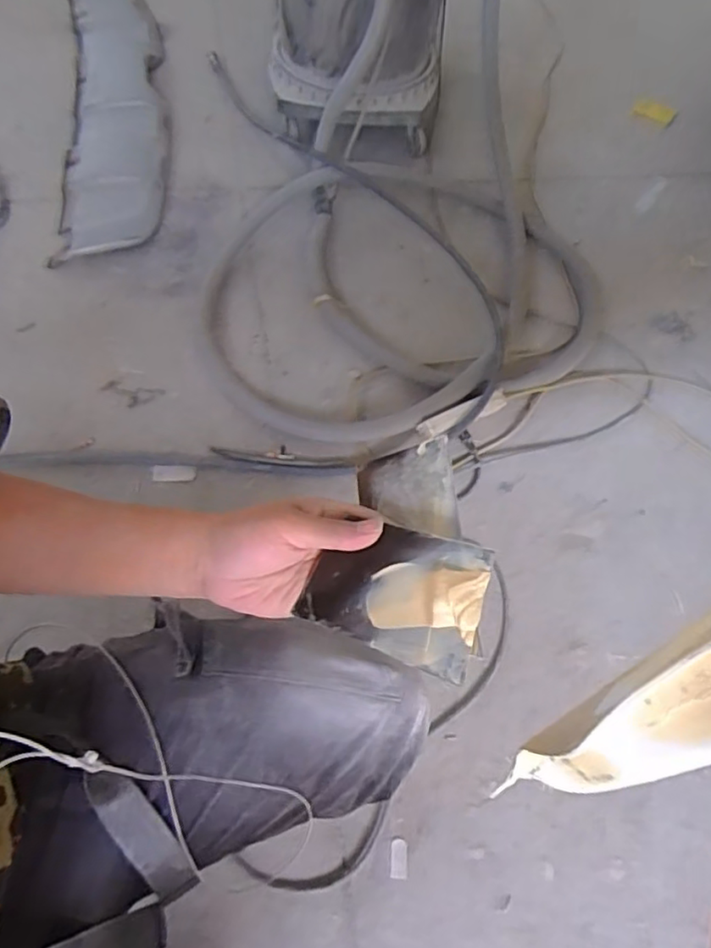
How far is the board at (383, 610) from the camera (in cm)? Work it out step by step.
Edges: (316, 561), (479, 627)
Actual span ≈ 10.6 cm
Span in pixels = √((479 - 316)² + (627 - 561)²) = 176 px
Focal length ≈ 590 px
Distance = focal length × actual span / span in pixels = 590 × 10.6 / 176 = 35.5 cm
